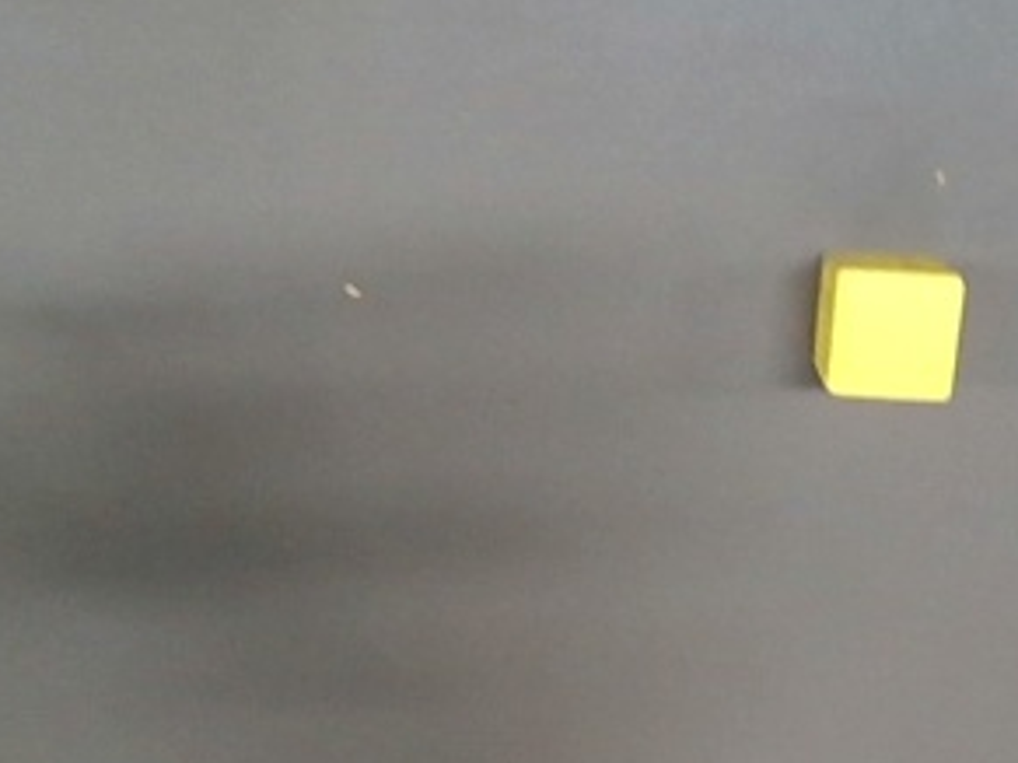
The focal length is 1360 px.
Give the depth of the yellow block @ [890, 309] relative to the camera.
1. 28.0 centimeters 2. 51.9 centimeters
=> 2
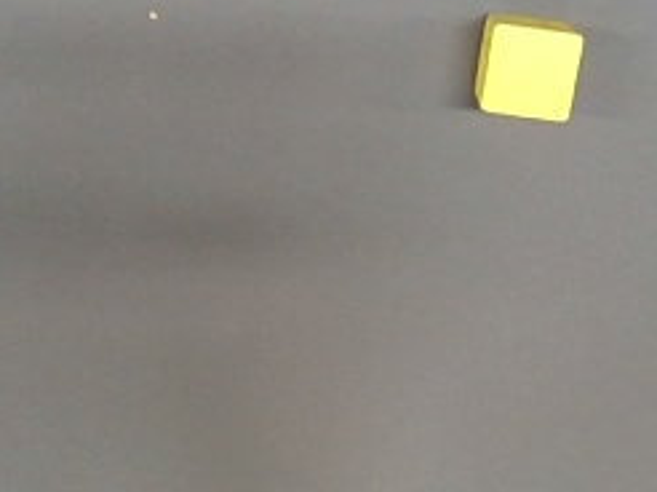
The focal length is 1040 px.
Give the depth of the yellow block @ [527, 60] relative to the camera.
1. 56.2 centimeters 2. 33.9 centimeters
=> 1
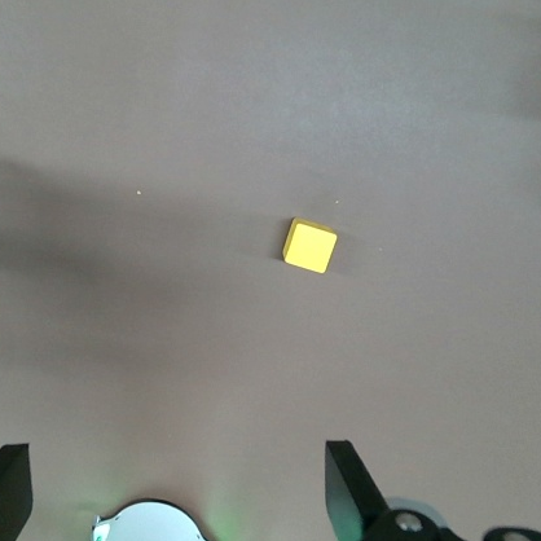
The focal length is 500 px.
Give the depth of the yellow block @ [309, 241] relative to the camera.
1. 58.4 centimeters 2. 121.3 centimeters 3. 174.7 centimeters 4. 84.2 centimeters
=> 1
